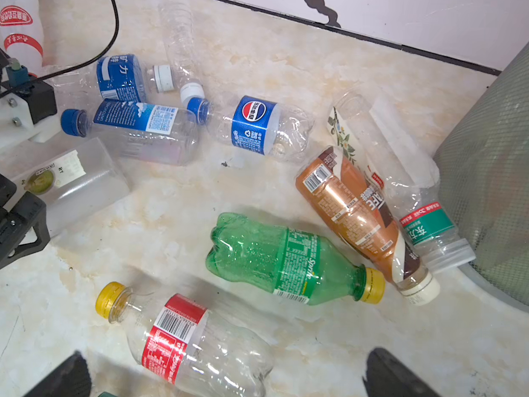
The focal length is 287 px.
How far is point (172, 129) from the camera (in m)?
0.32
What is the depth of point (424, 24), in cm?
45.0
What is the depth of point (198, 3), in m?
0.51
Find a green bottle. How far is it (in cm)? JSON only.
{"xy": [271, 256], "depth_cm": 25.3}
